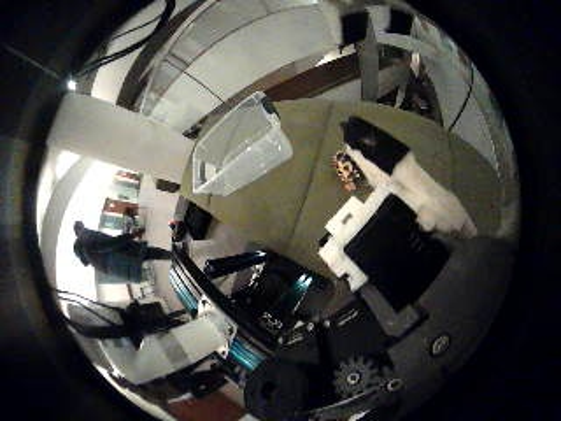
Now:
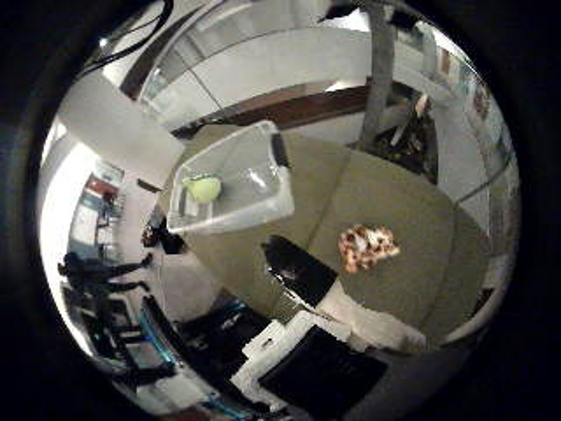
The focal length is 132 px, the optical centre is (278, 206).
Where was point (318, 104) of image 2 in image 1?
[313, 78]
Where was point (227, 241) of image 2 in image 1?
[244, 195]
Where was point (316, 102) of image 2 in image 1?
[311, 77]
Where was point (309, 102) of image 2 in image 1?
[304, 79]
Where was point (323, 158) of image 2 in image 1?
[312, 112]
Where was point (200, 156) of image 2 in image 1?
[212, 133]
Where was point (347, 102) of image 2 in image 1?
[342, 72]
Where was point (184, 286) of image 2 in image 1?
hidden
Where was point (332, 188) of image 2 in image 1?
[323, 131]
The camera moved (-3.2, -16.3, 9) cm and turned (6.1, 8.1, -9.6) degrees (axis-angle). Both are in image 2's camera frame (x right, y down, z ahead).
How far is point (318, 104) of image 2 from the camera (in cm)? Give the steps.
Same point in image 1: (313, 78)
Lens distortion: too large to triangulate
Estimated depth: about 345.0 cm
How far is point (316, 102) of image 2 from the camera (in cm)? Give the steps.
Same point in image 1: (311, 77)
Lens distortion: too large to triangulate
Estimated depth: about 344.1 cm
